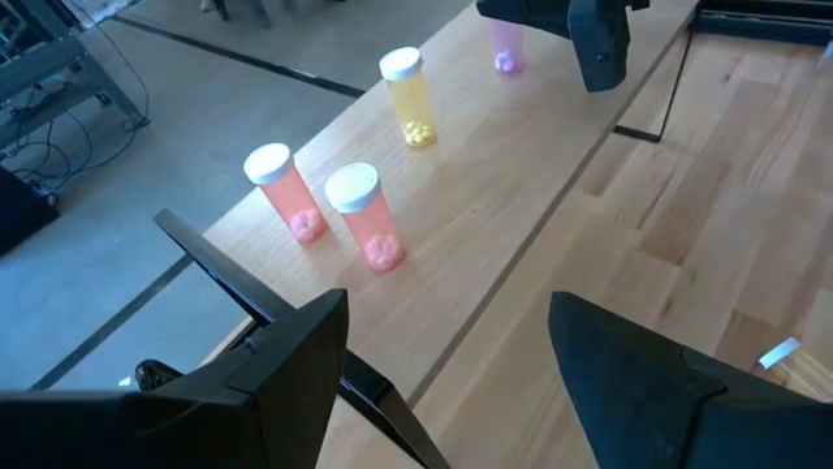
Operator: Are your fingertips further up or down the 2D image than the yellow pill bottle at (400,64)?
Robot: down
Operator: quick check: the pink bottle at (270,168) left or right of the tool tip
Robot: left
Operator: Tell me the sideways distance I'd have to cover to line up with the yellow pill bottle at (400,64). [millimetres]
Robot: 23 to the left
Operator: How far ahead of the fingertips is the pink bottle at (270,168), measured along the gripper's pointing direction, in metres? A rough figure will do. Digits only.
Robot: 0.12
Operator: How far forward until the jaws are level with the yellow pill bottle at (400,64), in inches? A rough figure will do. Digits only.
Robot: 7
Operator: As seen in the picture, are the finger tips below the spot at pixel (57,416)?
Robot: no
